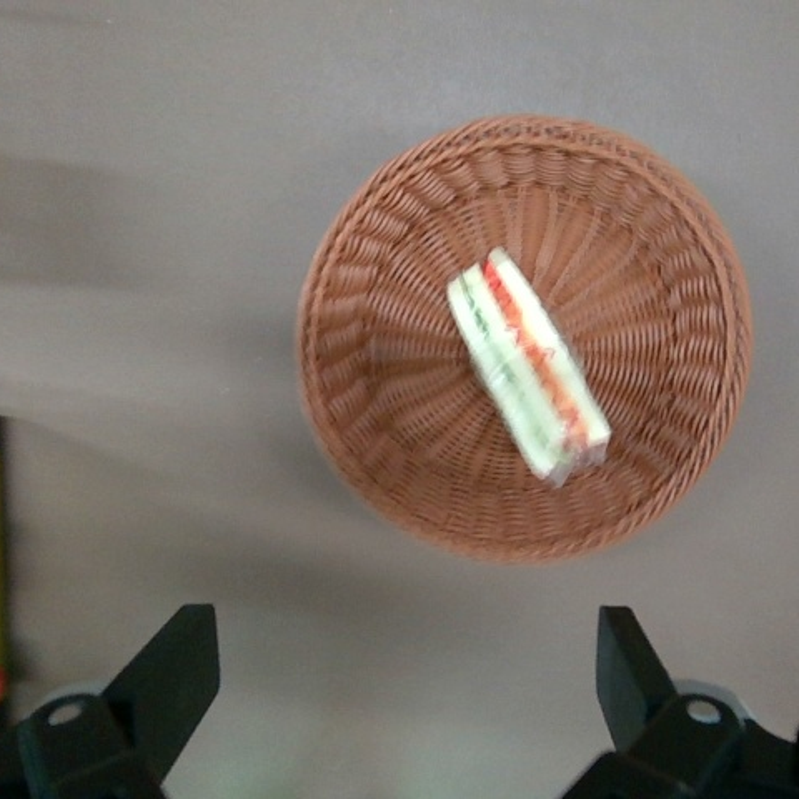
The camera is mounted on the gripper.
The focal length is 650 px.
From the fingertips, the distance to the basket at column 375, row 416 comes to thirty-one centimetres.
From the fingertips, the distance to the sandwich at column 530, row 363 comes to twenty-four centimetres.
